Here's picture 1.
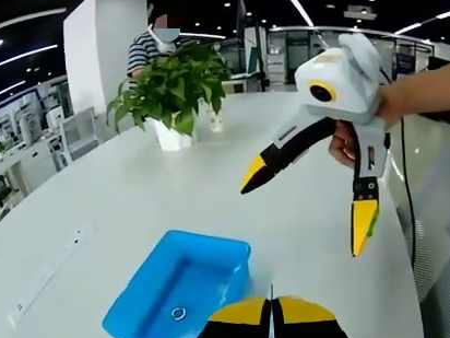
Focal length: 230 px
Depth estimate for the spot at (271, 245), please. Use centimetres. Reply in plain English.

31.8 centimeters.

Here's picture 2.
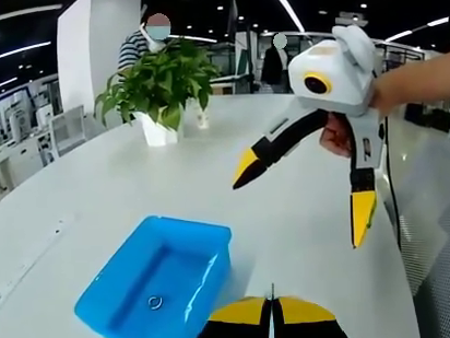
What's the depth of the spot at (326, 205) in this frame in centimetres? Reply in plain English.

Roughly 35.2 centimeters from the viewpoint.

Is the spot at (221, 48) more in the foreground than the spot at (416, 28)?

No.

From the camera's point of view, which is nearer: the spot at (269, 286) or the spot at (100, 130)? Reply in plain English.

The spot at (269, 286), I think.

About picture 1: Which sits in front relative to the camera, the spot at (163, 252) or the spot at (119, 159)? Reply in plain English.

It looks like the spot at (163, 252) is nearer.

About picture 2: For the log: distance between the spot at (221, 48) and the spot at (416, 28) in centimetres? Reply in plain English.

496.0 centimeters or so.

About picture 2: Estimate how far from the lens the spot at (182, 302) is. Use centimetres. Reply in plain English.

About 22.2 centimeters.

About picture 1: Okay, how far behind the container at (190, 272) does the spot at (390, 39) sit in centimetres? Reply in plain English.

The gap is 375.7 centimeters.

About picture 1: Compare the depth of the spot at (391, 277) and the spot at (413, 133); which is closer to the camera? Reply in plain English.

The closer one is the spot at (391, 277).

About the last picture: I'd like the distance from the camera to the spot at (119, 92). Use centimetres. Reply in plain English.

That's 60.6 centimeters.

